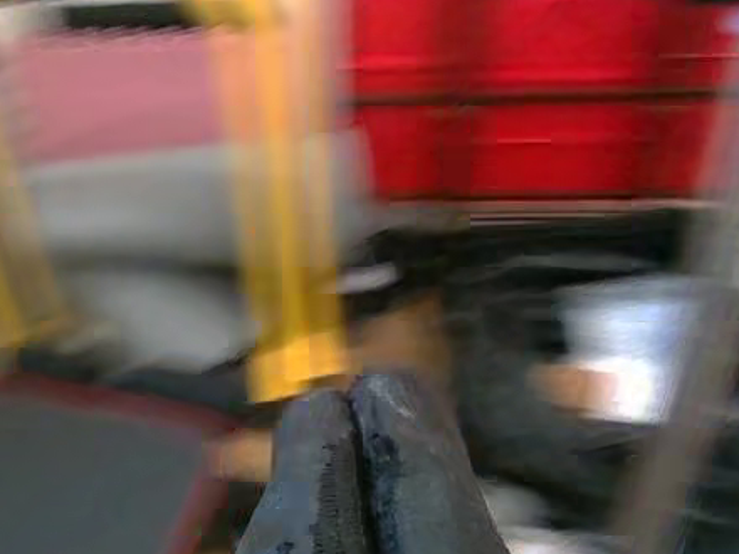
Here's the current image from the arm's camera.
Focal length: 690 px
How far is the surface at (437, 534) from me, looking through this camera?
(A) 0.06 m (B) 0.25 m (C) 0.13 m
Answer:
(A) 0.06 m
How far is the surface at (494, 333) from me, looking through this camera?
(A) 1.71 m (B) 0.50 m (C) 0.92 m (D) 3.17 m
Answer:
(C) 0.92 m
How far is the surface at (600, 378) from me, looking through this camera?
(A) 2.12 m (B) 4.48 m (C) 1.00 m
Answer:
(C) 1.00 m
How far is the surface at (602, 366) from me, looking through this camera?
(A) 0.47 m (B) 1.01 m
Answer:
(B) 1.01 m
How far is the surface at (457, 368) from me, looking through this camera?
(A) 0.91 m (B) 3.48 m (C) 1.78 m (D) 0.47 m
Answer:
(A) 0.91 m
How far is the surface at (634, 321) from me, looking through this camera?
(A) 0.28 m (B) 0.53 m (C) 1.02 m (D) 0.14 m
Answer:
(C) 1.02 m
